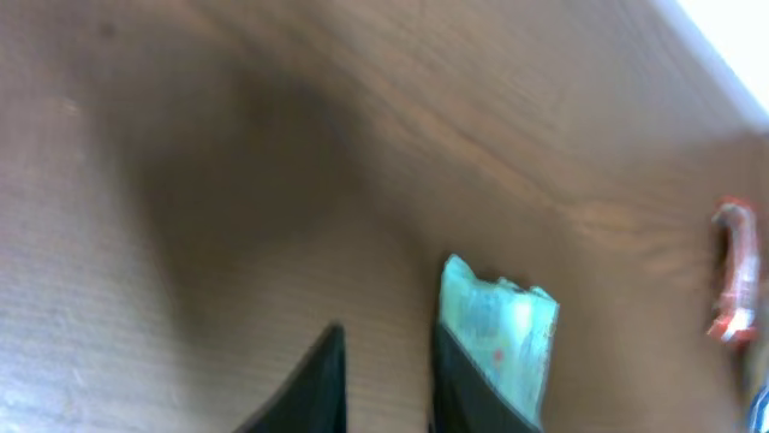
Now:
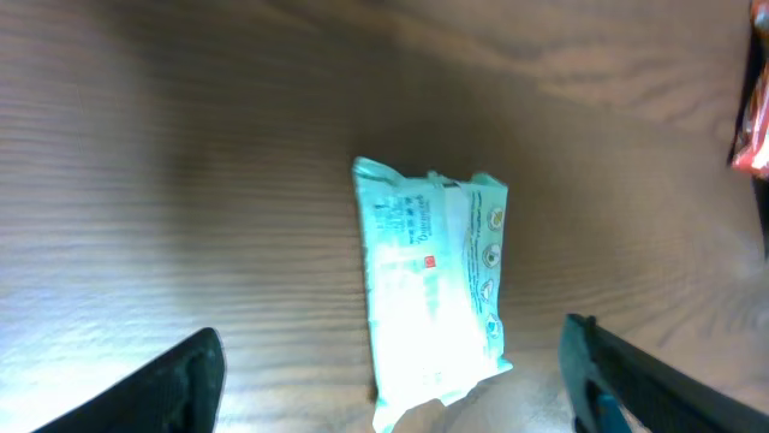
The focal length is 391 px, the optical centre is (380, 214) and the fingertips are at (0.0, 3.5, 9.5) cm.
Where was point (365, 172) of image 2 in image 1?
[456, 268]
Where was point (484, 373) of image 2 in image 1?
out of view
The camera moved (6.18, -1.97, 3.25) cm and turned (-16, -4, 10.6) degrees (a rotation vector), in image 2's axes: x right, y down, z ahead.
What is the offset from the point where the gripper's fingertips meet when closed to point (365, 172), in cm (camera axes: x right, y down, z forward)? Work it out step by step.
In image 1: (456, 268)
Lens distortion: small
With the camera's turn undone = (456, 268) rotated by (16, 4, -10.6) degrees = (484, 141)
Disparity in x = 484 - 365 = 119 px
Pixels from centre = 484 - 380 = 104 px
Depth = (focal length * move right - pixels from centre * move ahead) / disparity = (391 * 6.18 - 104 * 3.25) / 119 = (2416.38 - 338) / 119 = 2078.38 / 119 = 17.5 cm
Right of the camera = (x - centre x) * depth / focal length = (365 - 380) * 17.5 / 391 = -0.7 cm
Down from the camera = (y - centre y) * depth / focal length = (172 - 214) * 17.5 / 391 = -1.9 cm
Offset = (right, down, depth) - fingertips = (-0.7, -1.9, 17.5) - (0.0, 3.5, 9.5) = (-0.7, -5.4, 8.0) cm
Would closing now pinch that exact spot? no
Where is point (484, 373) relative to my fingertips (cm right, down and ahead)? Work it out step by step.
In image 1: out of view, so can't triangulate
Estimated depth ~ 19.7 cm
Right of the camera = (x - centre x) * depth / focal length = (484 - 380) * 19.7 / 391 = 5.2 cm
Down from the camera = (y - centre y) * depth / focal length = (373 - 214) * 19.7 / 391 = 8.0 cm
Offset = (right, down, depth) - fingertips = (5.2, 8.0, 19.7) - (0.0, 3.5, 9.5) = (5.2, 4.5, 10.2) cm
Would closing now pinch that exact spot? no
